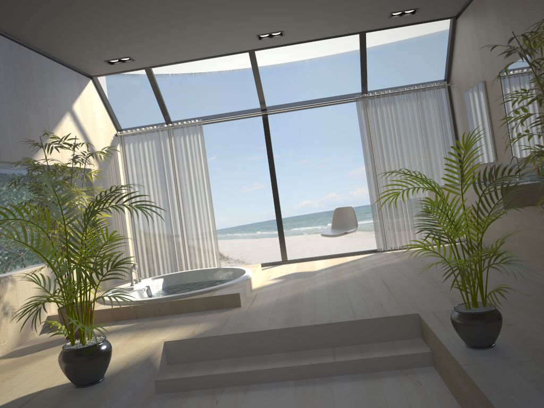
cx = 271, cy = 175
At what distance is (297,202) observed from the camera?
1662 centimetres

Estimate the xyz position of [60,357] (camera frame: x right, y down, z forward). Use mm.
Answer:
(-1217, 1049, 2710)

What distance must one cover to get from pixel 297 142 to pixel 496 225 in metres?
12.0

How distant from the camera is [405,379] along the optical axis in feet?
9.38

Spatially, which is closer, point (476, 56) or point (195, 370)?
point (195, 370)

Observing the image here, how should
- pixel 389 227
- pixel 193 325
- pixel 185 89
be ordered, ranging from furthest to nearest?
pixel 185 89 → pixel 389 227 → pixel 193 325

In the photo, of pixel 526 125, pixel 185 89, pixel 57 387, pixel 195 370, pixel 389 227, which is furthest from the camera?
pixel 185 89

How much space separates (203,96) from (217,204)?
379cm

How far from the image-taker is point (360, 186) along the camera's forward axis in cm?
1633

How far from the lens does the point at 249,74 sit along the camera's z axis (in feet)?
55.1

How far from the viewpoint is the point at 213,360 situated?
340 centimetres

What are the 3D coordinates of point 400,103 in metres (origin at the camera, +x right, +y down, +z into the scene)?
(1.68, -0.95, 6.16)

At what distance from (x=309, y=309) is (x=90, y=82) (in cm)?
406

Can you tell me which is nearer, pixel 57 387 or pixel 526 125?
pixel 57 387

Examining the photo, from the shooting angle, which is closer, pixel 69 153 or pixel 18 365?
pixel 18 365

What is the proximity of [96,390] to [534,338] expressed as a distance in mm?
2432

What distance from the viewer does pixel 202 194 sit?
6370 mm

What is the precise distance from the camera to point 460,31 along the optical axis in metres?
5.55

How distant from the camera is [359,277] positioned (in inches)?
189

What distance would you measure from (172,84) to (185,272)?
11481 millimetres

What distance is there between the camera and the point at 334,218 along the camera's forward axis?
6.06 m

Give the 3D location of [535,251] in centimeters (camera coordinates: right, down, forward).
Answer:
(228, 66, 407)

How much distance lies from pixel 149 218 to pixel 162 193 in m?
0.38
